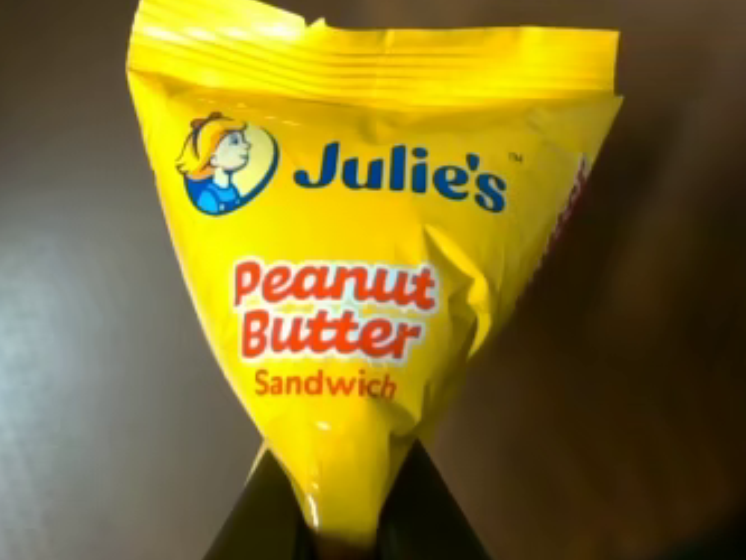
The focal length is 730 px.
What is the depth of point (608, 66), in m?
0.092
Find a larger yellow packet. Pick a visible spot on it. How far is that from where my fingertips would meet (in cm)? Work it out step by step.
Where the fingertips would meet: at (332, 478), depth ≈ 9.5 cm
Larger yellow packet: at (373, 155), depth ≈ 8.0 cm
Forward = object depth − fingertip depth = 8.0 − 9.5 = -1.5 cm
Right of the fingertips ≈ 0.4 cm
Down from the fingertips ≈ -4.1 cm
Straight-line distance = √(forward² + right² + down²) = √((-1.5)² + 0.4² + (-4.1)²) = 4.4 cm
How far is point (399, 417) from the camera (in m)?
0.074
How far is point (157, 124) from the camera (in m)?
0.088
